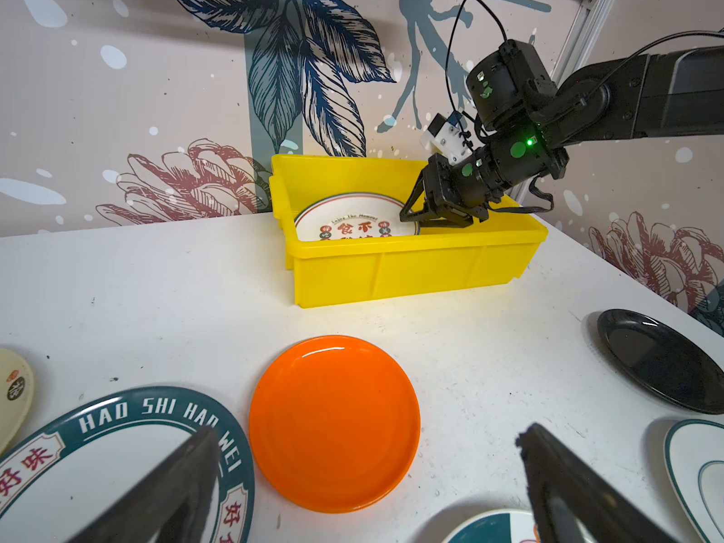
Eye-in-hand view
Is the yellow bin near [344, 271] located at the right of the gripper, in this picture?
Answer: No.
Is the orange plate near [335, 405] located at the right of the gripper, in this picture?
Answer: No.
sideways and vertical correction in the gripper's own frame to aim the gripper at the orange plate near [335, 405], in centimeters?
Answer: 3.1 centimeters to the left and 15.6 centimeters down.
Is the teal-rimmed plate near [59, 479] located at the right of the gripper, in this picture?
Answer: No.
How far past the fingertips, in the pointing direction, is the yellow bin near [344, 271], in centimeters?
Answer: Approximately 25.8 centimeters.
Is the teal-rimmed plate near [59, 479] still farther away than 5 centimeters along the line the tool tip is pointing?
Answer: Yes.
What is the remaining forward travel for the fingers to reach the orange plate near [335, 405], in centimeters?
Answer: Approximately 14.1 centimeters.
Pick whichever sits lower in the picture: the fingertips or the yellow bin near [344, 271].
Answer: The fingertips.
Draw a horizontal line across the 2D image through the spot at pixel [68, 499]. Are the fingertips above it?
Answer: Yes.
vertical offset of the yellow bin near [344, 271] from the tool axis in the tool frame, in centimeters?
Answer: 8.3 centimeters down.
